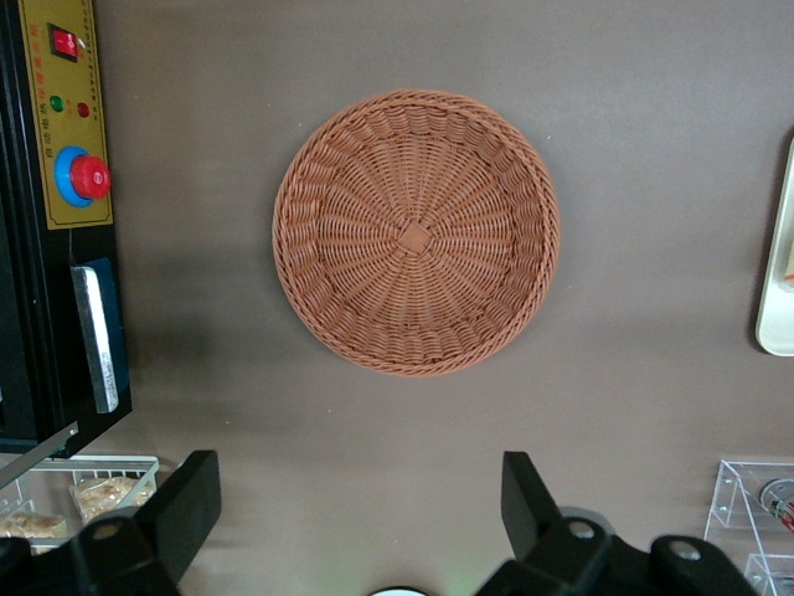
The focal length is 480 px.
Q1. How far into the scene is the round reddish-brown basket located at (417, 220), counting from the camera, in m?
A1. 0.527 m

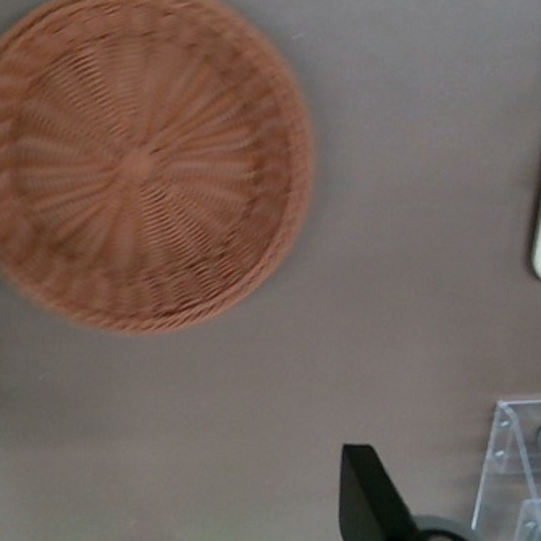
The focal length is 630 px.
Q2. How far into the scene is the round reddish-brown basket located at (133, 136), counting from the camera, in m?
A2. 0.549 m

